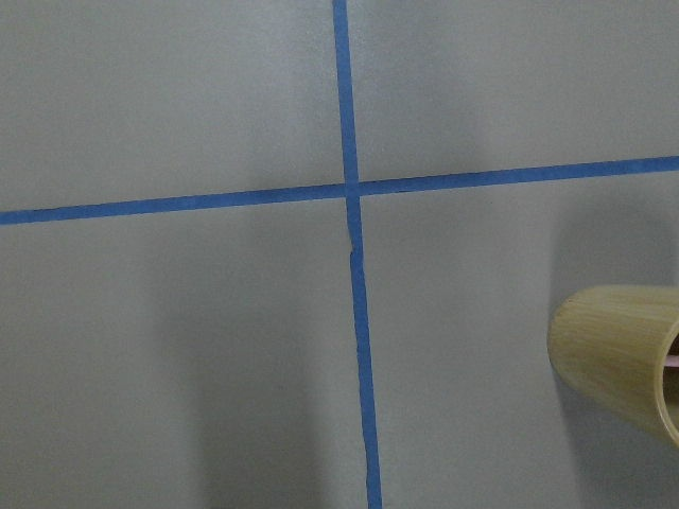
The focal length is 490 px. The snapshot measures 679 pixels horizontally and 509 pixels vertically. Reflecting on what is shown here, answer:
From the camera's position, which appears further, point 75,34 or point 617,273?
point 75,34

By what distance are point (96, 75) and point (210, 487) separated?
0.315 meters

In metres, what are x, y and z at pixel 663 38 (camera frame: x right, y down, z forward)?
(0.228, -0.152, 0.344)

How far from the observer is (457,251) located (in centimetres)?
34.9

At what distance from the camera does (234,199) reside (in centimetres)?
35.8

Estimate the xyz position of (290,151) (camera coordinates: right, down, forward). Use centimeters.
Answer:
(-3.7, -7.4, 35.7)

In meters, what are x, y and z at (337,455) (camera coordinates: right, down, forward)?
(-0.002, 0.145, 0.351)

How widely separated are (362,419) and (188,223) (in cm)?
19.0

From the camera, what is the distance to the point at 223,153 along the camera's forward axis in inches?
14.15

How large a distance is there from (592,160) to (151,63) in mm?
328

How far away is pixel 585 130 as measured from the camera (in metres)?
0.346

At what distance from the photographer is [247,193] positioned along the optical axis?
0.358 metres

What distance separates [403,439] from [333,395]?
0.192ft

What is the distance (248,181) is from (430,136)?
13.5 centimetres

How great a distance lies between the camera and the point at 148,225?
362mm

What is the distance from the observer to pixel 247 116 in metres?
0.359

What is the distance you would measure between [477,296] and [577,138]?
13.2cm

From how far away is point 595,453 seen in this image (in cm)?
34.1

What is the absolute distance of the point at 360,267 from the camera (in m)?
0.353
